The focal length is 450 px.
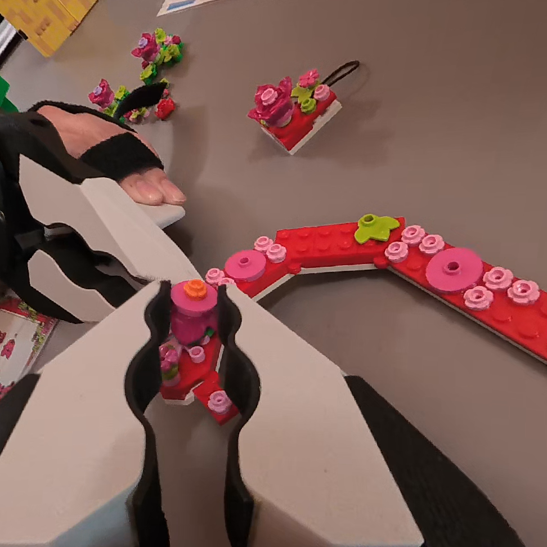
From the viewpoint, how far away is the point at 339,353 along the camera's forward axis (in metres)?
0.176

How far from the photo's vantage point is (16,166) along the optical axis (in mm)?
187

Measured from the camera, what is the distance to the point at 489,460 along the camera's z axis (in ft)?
0.451

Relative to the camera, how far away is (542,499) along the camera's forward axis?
0.420ft

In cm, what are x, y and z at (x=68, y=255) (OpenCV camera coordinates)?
(-9.7, -0.8, 19.9)

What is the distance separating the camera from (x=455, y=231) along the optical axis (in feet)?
0.592

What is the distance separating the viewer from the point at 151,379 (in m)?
0.103

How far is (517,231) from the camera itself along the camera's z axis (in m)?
0.170

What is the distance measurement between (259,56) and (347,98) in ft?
0.299

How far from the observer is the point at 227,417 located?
0.454 feet

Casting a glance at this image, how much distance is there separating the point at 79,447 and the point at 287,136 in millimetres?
197

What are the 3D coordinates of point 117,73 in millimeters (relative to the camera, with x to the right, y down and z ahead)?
(-149, -181, 422)

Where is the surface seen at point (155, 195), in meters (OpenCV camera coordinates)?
(-0.056, -0.034, 0.204)

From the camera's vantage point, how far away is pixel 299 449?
0.254ft
